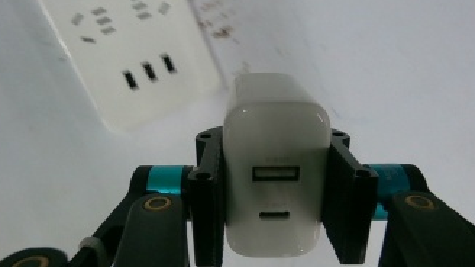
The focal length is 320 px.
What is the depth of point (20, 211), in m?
0.239
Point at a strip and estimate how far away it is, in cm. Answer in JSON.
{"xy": [128, 45], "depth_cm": 20.9}
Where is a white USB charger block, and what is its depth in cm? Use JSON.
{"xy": [274, 203], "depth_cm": 10.0}
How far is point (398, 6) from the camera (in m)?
0.271
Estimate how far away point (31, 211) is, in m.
0.241
